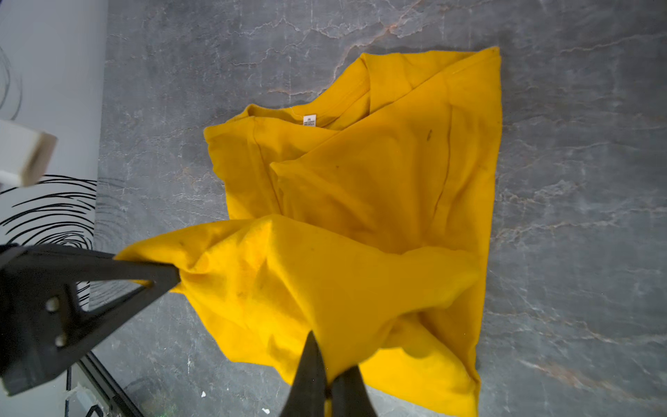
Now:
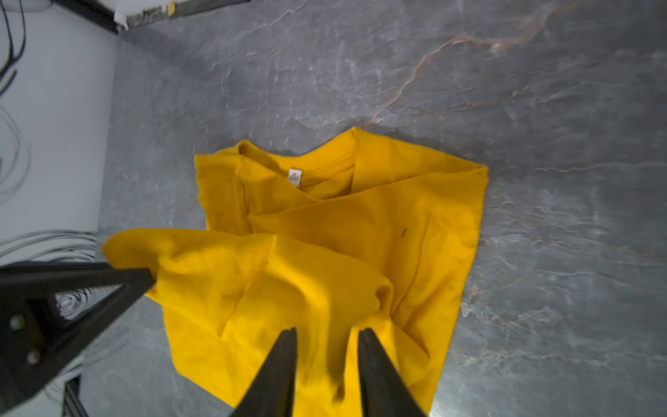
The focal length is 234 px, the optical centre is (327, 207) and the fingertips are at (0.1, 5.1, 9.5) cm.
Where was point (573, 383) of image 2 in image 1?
[581, 244]
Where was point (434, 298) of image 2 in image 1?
[471, 182]
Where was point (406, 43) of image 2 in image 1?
out of view
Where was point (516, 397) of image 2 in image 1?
[528, 266]
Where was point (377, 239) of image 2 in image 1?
[403, 152]
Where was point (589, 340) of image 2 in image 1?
[599, 204]
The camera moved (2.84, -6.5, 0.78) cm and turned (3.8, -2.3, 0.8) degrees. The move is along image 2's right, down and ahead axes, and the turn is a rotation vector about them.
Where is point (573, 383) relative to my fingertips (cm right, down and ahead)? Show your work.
Match in image 1: (581, 244)
Lens distortion: small
Corrected for the turn = (581, 244) rotated by (-3.8, 2.3, -0.8) degrees = (607, 258)
Parallax in y = 258 - 383 = -125 px
Pixels from centre = 258 - 207 = 51 px
Depth = (focal length × move down - pixels from centre × move ahead) / parallax = (234 × (-6.5) - 51 × 0.78) / (-125) = (-1521 - 39.78) / (-125) = -1560.78 / (-125) = 12.5 cm
Right of the camera ≈ 13.2 cm
Down from the camera ≈ 8.8 cm
Offset = (right, down, depth) - fingertips = (13.2, 8.8, 12.5) - (0.1, 5.1, 9.5) = (13.1, 3.7, 3.0) cm
Between the fingers? no
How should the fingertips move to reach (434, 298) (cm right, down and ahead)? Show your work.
Match in image 1: (471, 182)
Lens distortion: small, but non-square pixels can throw off triangulation
Depth ≈ 16.2 cm
Right of the camera ≈ 7.5 cm
Down from the camera ≈ 5.9 cm
Offset = (right, down, depth) - fingertips = (7.5, 5.9, 16.2) - (0.1, 5.1, 9.5) = (7.4, 0.8, 6.7) cm
Between the fingers? no
